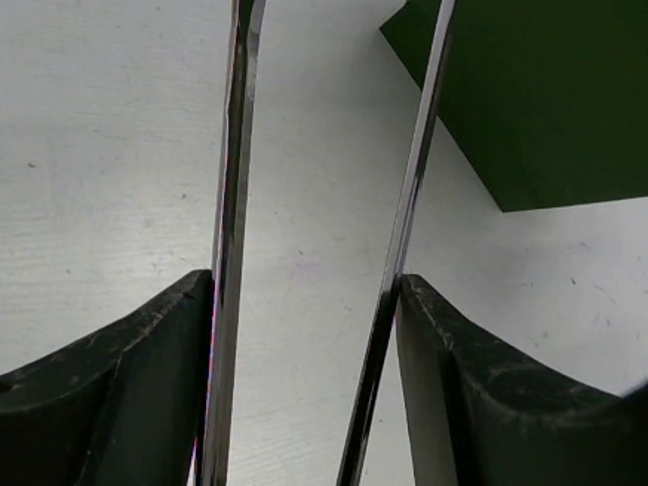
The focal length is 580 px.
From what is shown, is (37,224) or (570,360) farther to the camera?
(570,360)

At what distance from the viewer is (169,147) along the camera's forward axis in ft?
1.299

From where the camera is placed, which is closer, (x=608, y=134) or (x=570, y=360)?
(x=608, y=134)

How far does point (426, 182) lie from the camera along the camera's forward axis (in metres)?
0.510

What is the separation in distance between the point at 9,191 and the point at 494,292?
395mm

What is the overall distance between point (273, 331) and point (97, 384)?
0.336 m

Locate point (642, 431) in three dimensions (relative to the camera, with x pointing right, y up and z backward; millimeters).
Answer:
(21, -12, -38)

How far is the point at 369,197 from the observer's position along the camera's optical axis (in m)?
0.476

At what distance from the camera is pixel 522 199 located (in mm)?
515

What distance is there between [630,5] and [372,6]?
24.0 centimetres

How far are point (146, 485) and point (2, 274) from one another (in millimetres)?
285

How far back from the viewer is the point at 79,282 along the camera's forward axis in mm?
352

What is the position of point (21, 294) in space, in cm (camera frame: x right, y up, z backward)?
(-17.4, -2.9, -33.5)

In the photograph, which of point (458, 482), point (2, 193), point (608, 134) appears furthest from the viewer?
point (608, 134)

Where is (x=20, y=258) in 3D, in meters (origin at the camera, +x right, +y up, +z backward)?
(-0.177, -0.009, -0.338)

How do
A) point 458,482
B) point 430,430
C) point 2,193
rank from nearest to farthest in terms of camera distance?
point 458,482 → point 430,430 → point 2,193

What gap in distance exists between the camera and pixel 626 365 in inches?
23.84

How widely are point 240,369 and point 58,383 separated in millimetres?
322

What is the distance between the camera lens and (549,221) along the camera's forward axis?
58.7cm

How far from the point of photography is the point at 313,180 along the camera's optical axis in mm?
451

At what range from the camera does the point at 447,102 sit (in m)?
0.506

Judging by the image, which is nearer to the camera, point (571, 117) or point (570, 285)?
point (571, 117)

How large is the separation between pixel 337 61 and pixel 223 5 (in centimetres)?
10.4
